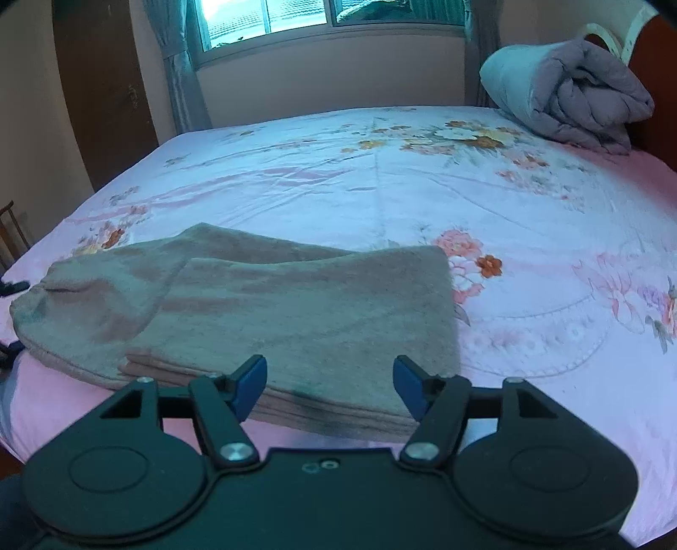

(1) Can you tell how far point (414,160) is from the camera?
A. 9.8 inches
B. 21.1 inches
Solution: B
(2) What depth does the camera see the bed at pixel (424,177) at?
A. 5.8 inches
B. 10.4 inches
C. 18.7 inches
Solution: C
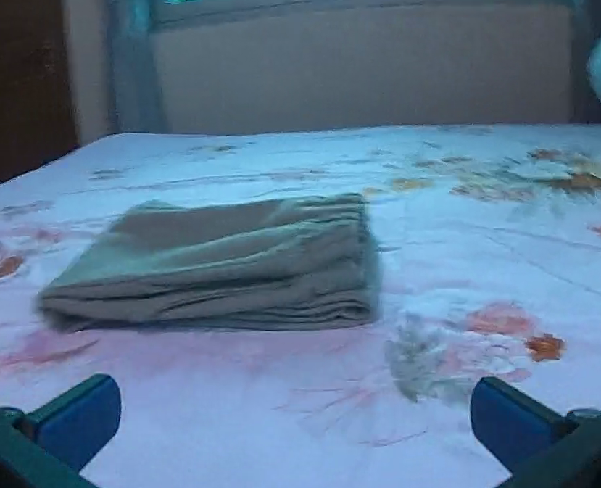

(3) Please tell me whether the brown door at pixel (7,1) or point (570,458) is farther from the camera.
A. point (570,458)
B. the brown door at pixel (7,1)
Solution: B
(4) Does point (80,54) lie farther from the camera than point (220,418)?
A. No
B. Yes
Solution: B
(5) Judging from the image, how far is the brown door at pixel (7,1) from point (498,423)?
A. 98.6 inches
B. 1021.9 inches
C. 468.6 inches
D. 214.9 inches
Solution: A
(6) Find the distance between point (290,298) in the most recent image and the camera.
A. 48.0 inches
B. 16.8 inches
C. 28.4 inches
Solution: B
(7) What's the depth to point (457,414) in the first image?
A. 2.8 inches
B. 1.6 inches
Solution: A
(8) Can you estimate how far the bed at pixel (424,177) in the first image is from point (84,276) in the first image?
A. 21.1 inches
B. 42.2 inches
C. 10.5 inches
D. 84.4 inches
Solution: A
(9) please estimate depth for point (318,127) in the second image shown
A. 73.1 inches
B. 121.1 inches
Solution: A
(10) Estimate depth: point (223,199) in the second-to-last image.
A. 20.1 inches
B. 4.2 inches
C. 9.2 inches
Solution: A
